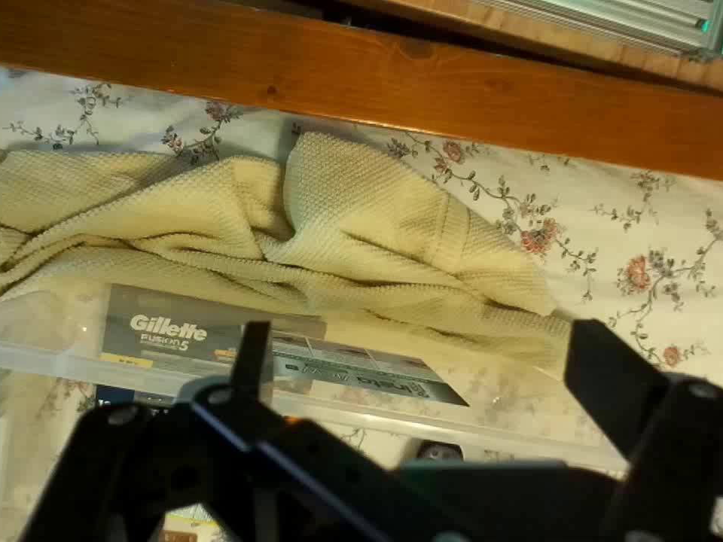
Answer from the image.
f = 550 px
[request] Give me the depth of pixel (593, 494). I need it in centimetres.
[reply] ~9.3cm
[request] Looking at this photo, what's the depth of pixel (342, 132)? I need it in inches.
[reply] ~20.4in
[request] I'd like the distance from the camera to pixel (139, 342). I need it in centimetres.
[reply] ~49.7cm
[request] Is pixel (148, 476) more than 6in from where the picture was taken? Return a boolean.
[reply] False
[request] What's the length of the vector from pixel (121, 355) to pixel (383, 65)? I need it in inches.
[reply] ~13.9in
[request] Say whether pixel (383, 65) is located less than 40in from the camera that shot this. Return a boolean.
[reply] True
